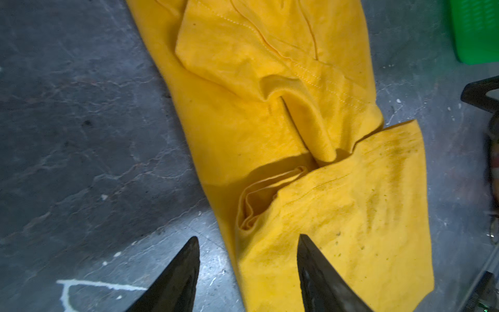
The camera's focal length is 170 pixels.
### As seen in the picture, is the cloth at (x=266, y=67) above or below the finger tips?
above

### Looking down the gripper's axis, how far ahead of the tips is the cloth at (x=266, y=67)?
78mm

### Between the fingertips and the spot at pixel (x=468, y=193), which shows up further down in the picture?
the fingertips

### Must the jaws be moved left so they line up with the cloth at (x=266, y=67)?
nope

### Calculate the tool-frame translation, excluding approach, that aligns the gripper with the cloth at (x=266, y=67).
12mm right, 80mm up

